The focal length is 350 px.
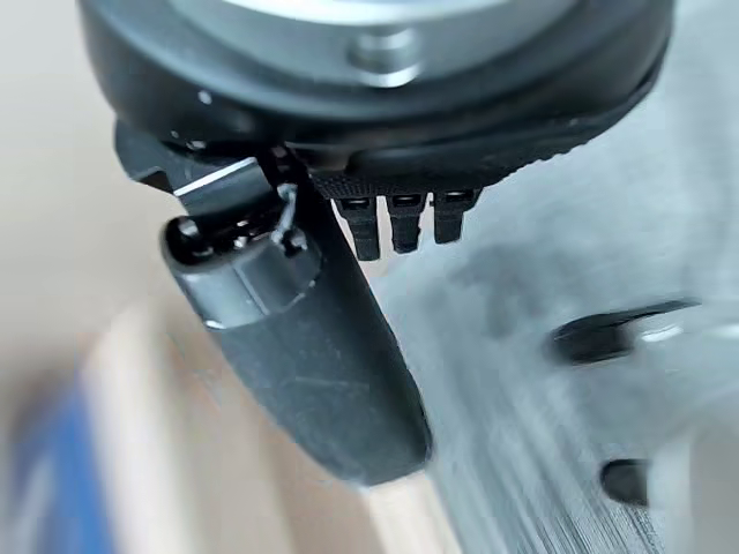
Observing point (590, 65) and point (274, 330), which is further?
point (274, 330)

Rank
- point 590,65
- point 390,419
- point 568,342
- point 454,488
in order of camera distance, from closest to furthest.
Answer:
1. point 590,65
2. point 390,419
3. point 568,342
4. point 454,488

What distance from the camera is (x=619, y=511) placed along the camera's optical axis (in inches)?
19.50

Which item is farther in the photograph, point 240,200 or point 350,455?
point 350,455

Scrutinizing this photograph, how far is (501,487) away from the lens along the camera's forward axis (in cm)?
57.6

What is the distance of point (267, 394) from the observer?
0.239ft

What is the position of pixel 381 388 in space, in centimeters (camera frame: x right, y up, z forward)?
(0.3, -2.4, 8.3)

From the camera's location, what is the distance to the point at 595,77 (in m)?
0.05

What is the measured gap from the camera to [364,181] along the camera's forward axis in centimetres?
7.0

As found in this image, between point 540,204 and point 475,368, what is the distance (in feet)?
0.94

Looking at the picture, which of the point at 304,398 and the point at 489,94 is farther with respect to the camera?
the point at 304,398

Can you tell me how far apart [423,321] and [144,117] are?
619 millimetres

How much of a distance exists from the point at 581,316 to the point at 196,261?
0.58m

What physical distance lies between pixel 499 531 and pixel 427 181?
69.0 cm

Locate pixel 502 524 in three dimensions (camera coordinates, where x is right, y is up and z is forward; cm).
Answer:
(22.3, -38.7, 57.4)

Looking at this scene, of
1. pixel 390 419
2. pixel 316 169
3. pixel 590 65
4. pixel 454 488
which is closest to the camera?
pixel 590 65

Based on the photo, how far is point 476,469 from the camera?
59.6 cm

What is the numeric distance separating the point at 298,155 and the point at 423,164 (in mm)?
22

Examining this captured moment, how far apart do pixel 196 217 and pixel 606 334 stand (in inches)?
23.16

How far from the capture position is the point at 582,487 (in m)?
0.52

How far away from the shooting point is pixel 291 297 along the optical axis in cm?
6.5

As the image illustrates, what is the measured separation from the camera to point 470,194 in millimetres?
103

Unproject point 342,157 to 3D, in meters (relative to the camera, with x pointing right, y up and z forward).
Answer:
(-0.004, 0.023, 0.061)
